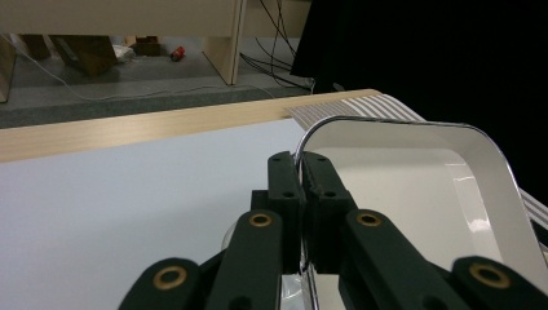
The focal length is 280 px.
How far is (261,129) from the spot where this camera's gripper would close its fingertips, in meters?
0.354

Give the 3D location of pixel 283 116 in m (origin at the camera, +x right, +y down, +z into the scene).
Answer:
(0.018, -0.072, 0.531)

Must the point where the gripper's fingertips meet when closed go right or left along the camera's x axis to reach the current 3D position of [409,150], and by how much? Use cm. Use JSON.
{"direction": "right", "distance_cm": 8.7}

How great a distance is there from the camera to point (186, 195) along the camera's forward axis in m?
0.337

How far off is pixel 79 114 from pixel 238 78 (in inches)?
40.61

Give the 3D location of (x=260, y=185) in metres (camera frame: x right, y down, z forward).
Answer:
(-0.018, 0.040, 0.374)

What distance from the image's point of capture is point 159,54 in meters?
2.087

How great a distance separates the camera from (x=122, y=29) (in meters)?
1.435

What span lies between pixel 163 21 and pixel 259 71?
852 mm

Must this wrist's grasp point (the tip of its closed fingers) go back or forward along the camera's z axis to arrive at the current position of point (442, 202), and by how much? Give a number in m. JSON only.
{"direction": "forward", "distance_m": 0.084}

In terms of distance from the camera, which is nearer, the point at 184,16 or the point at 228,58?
the point at 184,16

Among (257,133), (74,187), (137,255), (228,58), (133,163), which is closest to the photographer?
(137,255)

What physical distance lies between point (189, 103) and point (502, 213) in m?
1.678

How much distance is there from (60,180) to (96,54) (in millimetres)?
1701

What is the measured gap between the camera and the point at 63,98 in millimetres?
1480

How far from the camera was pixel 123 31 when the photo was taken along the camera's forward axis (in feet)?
4.745

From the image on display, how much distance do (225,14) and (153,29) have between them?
1.369 ft

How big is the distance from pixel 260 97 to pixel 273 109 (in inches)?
54.93

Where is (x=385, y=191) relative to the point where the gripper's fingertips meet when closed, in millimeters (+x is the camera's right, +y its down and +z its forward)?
(64, 17, 70)

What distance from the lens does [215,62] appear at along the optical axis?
6.863 feet

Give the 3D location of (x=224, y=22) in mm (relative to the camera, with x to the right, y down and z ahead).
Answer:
(-299, -794, 1671)

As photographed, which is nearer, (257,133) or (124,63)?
(257,133)

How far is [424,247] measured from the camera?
0.588ft

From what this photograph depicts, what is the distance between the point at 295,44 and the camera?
2.222m

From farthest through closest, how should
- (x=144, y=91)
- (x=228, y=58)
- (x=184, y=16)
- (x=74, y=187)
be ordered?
1. (x=228, y=58)
2. (x=144, y=91)
3. (x=184, y=16)
4. (x=74, y=187)

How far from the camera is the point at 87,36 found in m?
1.578

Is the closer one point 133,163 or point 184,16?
point 133,163
